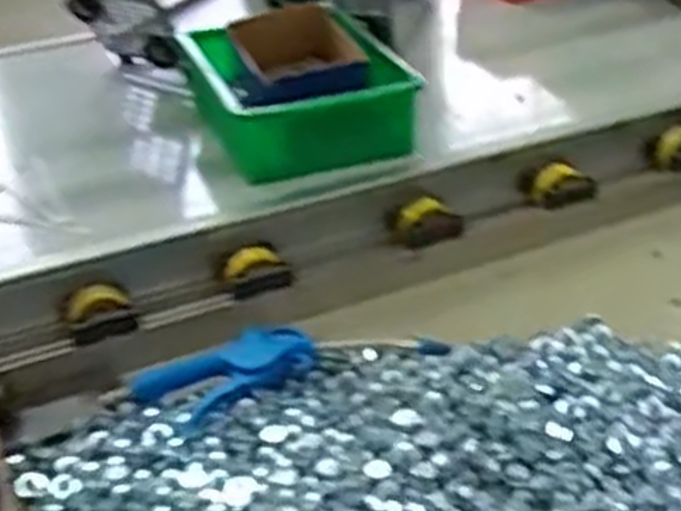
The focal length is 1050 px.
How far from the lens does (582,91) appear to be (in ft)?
3.61

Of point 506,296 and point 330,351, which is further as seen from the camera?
point 506,296

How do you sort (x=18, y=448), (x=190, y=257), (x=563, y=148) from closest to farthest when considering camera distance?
(x=18, y=448)
(x=190, y=257)
(x=563, y=148)

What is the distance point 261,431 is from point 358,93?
1.095 feet

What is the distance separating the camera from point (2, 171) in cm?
99.9

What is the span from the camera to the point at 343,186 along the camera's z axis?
93.5cm

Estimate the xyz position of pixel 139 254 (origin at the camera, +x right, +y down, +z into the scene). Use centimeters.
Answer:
(-16.6, 0.0, 87.5)

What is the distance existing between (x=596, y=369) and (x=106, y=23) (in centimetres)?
69.3

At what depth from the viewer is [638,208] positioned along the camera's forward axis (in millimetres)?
968

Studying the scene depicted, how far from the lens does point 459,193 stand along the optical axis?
953 millimetres

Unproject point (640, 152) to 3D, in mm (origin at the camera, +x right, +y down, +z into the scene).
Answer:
(288, -99, 1009)

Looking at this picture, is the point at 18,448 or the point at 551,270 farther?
the point at 551,270

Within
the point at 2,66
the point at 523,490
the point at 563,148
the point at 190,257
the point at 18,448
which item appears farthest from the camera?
the point at 2,66

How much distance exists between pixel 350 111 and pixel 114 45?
392mm

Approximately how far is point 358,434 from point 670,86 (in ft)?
1.95

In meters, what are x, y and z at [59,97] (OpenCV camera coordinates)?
(-0.308, -0.173, 1.173)

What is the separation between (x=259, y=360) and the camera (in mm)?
804

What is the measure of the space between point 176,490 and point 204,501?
2.4 centimetres

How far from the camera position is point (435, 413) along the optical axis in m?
0.76

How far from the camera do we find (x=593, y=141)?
102.2cm

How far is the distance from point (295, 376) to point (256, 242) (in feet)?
0.47

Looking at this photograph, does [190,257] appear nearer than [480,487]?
No

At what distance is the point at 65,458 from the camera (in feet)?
2.46
